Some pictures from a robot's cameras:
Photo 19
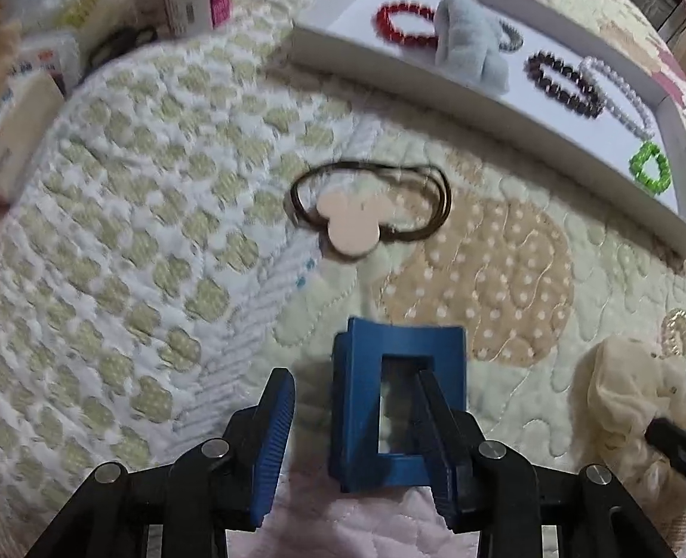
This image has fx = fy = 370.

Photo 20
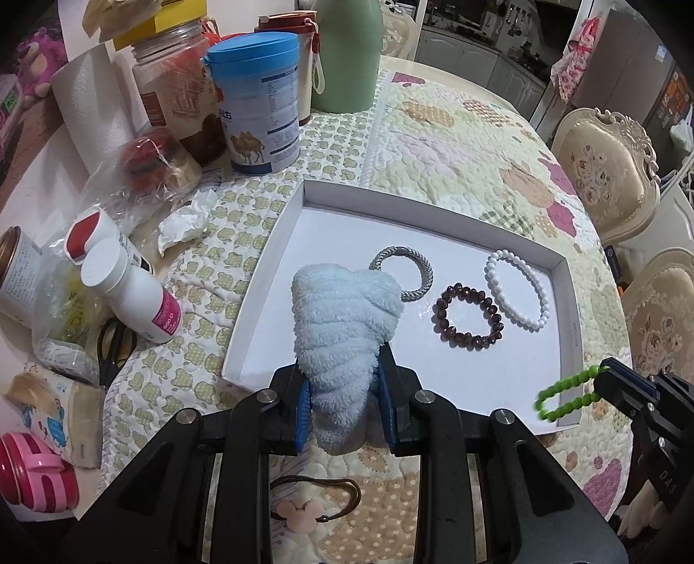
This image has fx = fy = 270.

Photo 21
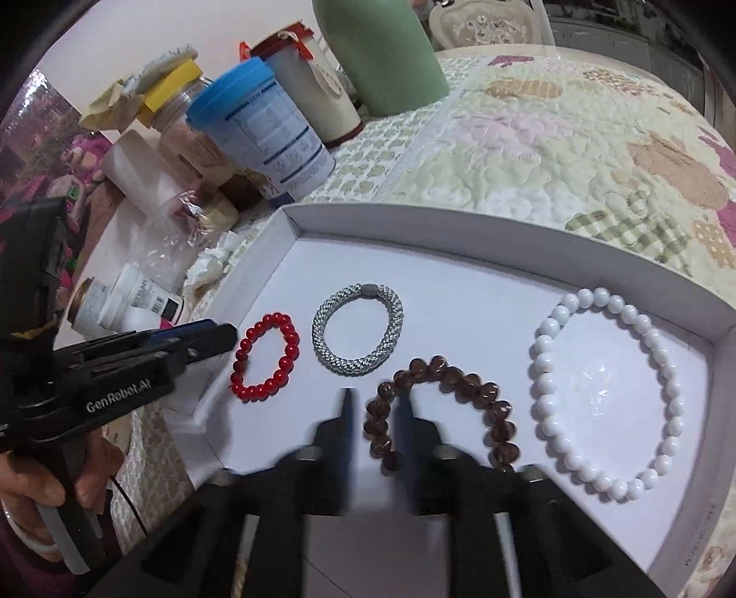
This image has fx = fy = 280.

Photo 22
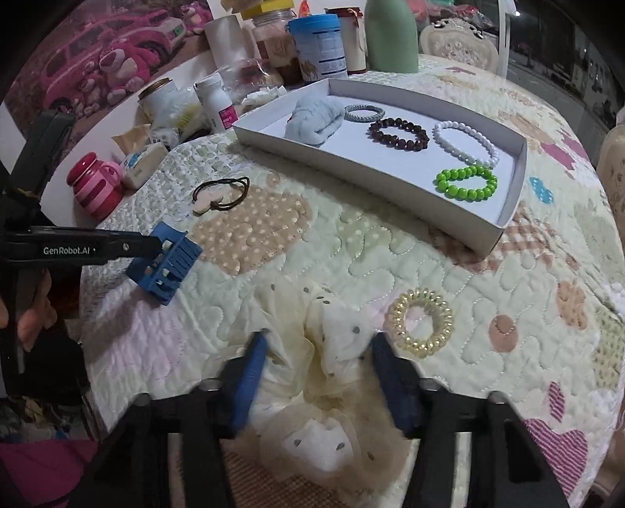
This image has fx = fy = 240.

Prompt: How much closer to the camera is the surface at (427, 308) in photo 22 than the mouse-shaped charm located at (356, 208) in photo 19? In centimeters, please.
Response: 3.3 centimetres

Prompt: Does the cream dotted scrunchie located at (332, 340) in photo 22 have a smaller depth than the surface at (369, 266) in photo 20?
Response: yes

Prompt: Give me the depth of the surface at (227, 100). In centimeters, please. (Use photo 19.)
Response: roughly 19.6 centimetres

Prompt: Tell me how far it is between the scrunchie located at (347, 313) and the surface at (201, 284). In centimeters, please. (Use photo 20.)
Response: roughly 19.5 centimetres

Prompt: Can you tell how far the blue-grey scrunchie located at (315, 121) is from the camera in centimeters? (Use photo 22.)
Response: roughly 22.6 centimetres

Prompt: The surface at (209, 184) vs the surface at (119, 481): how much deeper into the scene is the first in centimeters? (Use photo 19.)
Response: roughly 11.4 centimetres

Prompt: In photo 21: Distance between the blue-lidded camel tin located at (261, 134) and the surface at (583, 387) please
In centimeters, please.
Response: roughly 32.4 centimetres

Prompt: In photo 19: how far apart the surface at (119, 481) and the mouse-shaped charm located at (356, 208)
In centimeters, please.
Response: roughly 14.9 centimetres

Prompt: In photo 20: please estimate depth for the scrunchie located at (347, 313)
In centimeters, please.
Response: roughly 10.0 centimetres

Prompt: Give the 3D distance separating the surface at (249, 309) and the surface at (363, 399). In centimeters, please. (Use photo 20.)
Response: roughly 14.2 centimetres

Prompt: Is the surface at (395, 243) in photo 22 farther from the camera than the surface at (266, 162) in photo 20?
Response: no

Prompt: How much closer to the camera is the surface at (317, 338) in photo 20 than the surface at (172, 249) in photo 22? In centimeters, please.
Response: 8.7 centimetres

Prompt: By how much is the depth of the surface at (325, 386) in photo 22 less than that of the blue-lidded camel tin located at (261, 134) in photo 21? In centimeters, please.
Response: 11.1 centimetres

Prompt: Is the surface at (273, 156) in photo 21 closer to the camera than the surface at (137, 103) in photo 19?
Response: no

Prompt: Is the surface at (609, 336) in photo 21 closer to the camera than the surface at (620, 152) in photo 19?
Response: yes

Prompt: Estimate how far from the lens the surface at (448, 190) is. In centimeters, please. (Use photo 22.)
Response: roughly 17.9 centimetres

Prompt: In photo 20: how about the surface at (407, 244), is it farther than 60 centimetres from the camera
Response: no

